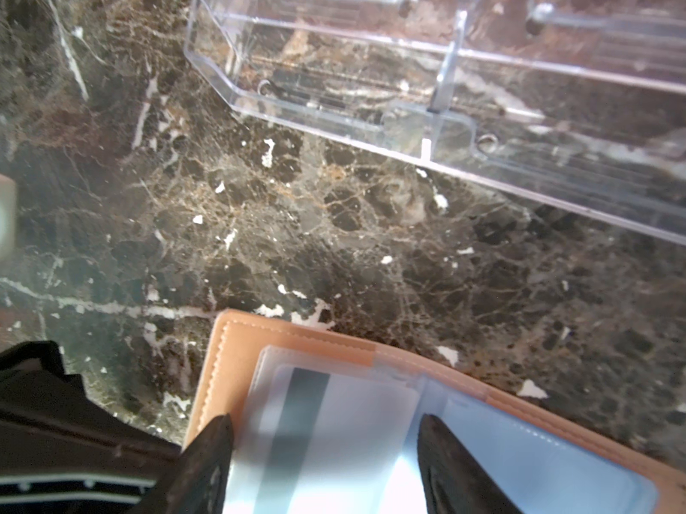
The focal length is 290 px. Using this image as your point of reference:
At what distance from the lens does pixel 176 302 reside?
152 millimetres

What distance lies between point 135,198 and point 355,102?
13.6cm

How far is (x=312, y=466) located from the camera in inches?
3.35

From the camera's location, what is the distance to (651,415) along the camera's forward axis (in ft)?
0.313

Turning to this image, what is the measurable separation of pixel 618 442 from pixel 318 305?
0.110 metres

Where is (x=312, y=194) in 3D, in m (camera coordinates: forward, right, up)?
(0.129, -0.014, 0.026)

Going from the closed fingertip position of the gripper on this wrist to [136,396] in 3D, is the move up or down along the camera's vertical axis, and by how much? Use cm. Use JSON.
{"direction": "down", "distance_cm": 2.5}

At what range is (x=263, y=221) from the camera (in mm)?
137

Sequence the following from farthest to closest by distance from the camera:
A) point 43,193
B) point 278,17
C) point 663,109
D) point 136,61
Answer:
point 43,193 > point 136,61 > point 278,17 > point 663,109

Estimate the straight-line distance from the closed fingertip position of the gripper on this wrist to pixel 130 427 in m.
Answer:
0.067

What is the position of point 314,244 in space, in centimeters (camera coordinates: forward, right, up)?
(12.9, -1.3, 0.5)

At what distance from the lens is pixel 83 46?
0.176 metres

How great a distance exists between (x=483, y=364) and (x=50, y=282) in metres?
0.268

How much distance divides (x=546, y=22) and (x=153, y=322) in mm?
215

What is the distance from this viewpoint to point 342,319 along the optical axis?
12.5cm

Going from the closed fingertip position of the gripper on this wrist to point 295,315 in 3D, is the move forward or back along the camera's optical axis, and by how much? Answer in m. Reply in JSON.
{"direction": "forward", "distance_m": 0.039}

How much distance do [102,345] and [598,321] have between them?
0.249 meters

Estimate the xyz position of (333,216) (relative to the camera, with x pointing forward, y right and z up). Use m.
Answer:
(0.126, -0.005, 0.016)

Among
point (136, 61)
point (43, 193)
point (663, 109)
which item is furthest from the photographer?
point (43, 193)

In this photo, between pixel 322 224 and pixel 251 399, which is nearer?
pixel 251 399

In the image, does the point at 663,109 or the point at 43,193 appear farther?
the point at 43,193

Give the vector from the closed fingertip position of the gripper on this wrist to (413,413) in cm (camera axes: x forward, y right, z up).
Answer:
(0.1, 3.0, 0.6)

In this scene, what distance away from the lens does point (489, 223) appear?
10.9 centimetres

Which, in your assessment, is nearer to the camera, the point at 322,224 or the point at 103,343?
the point at 322,224

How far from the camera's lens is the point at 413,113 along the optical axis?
11.7 cm

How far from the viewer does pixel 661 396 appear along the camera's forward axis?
9.5cm

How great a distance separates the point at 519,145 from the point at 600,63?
0.031m
